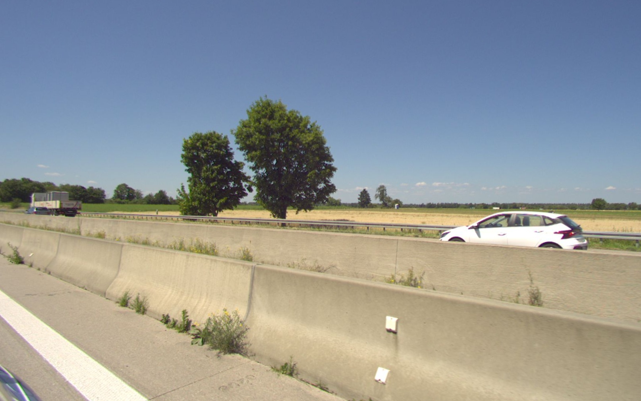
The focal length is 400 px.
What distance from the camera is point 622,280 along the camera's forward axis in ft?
12.1

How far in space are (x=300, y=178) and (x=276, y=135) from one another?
4.32 meters

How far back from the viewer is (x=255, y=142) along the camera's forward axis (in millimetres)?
34808

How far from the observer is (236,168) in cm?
4678

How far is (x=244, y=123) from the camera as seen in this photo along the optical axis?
36.2 m

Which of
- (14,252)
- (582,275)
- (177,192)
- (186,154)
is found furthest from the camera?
(177,192)

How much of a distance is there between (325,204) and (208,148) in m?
16.3

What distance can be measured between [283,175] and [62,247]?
27.2 m

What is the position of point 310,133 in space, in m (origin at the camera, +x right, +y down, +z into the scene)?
(-0.93, -6.18, 37.44)

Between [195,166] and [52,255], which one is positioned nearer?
[52,255]

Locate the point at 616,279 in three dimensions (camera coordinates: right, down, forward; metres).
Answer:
(2.86, 0.74, 3.72)

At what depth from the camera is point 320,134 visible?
37422 mm

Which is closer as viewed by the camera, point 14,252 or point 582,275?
point 582,275

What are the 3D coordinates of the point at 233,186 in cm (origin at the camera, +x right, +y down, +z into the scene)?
(-1068, -170, 4892)

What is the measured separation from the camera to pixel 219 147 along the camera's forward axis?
45.5 m

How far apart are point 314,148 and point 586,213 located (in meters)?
27.8

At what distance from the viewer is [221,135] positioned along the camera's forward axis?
4637 centimetres

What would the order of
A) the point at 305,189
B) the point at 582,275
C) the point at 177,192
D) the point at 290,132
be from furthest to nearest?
the point at 177,192, the point at 305,189, the point at 290,132, the point at 582,275

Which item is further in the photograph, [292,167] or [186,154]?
[186,154]

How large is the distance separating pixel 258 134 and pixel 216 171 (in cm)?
1149

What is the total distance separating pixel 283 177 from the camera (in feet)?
117

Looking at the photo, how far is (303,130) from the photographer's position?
3669 cm

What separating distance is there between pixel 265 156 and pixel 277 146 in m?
3.55
